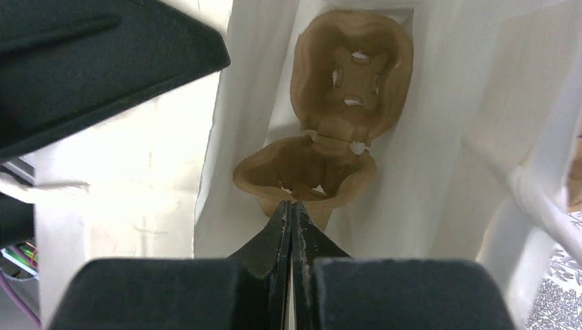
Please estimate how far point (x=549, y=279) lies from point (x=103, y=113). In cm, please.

48.3

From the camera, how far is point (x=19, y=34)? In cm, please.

7.8

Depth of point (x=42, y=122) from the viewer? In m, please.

0.084

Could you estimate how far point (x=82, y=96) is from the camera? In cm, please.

8.7

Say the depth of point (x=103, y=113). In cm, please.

8.8

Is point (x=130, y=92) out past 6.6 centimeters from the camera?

yep

